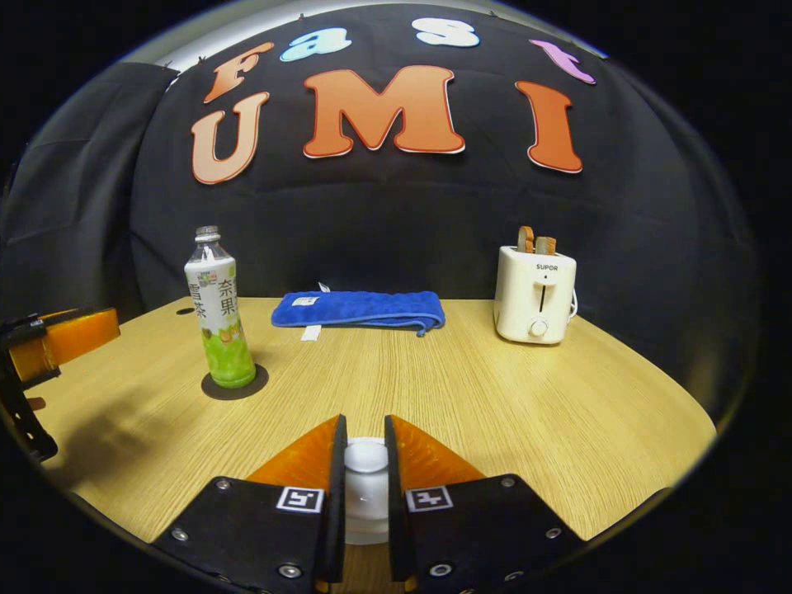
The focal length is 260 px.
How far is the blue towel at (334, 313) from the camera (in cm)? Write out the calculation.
Physical size ~ 35.3 cm
Edges: (272, 313), (444, 313)
Size in pixels = 444 - 272 = 172 px
Depth = focal length * physical size / size in pixels = 260 * 35.3 / 172 = 53.4 cm
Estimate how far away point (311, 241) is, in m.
0.634
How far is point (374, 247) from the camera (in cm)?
61.4
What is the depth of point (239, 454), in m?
0.179
